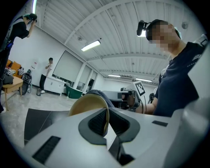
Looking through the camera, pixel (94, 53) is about two hundred sixty-four centimetres away.
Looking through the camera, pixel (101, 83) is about five hundred fifty-eight centimetres away.
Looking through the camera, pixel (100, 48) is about two hundred fifteen centimetres away.
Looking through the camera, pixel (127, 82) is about four hundred forty-five centimetres away.
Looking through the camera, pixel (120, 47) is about one hundred seventy-seven centimetres away.
